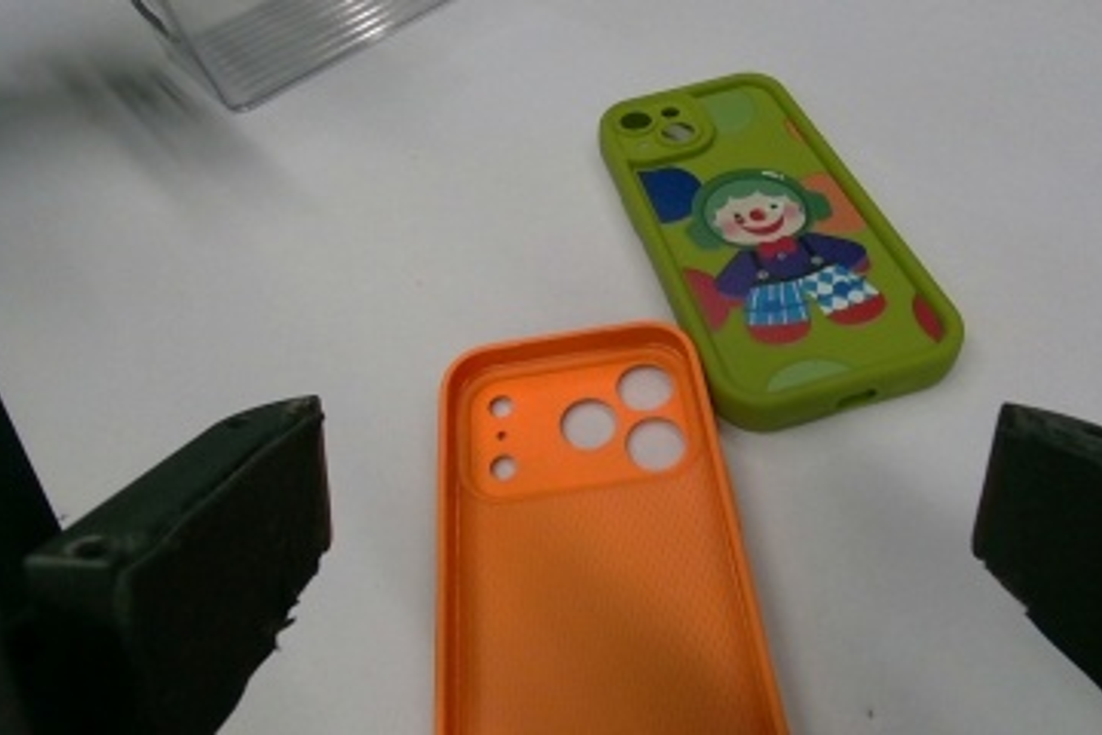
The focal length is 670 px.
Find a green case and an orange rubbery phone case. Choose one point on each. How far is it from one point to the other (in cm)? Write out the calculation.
Green case: at (815, 313), depth ≈ 19.6 cm
Orange rubbery phone case: at (601, 635), depth ≈ 15.9 cm
Gap in the image plane ≈ 10.3 cm
Depth gap = 19.6 - 15.9 = 3.7 cm
Distance = sqrt(gap in the image plane^2 + depth gap^2) = sqrt(10.3^2 + 3.7^2) = 10.9 cm
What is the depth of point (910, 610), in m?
0.156
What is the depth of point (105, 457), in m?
0.212
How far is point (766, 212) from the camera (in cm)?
22.2
